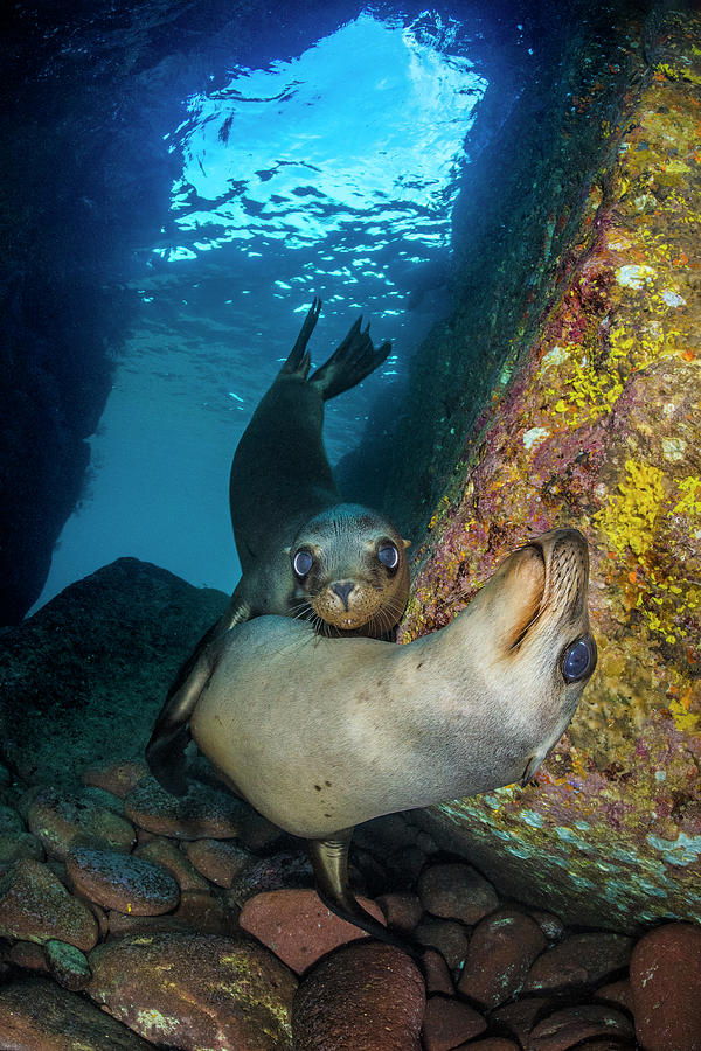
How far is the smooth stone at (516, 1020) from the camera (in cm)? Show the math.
Endpoints: (545, 997), (517, 1043)
True size ~ 23.0 cm
Size in the image = sqrt((545 - 517)**2 + (1043 - 997)**2) = 54 px
Focal length ~ 530 px
Distance = focal length * true size / size in the image = 530 * 23.0 / 54 = 225.7 cm
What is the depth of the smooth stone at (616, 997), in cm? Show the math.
Endpoints: (595, 995), (631, 995)
True size ~ 14.8 cm
Size in the image = 631 - 595 = 36 px
Distance = focal length * true size / size in the image = 530 * 14.8 / 36 = 217.9 cm
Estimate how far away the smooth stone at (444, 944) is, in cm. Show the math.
Endpoints: (420, 921), (464, 959)
True size ~ 30.4 cm
Size in the image = sqrt((464 - 420)**2 + (959 - 921)**2) = 58 px
Distance = focal length * true size / size in the image = 530 * 30.4 / 58 = 277.8 cm
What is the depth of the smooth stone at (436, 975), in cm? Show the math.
Endpoints: (433, 949), (442, 994)
True size ~ 21.7 cm
Size in the image = sqrt((442 - 433)**2 + (994 - 949)**2) = 46 px
Distance = focal length * true size / size in the image = 530 * 21.7 / 46 = 250.0 cm
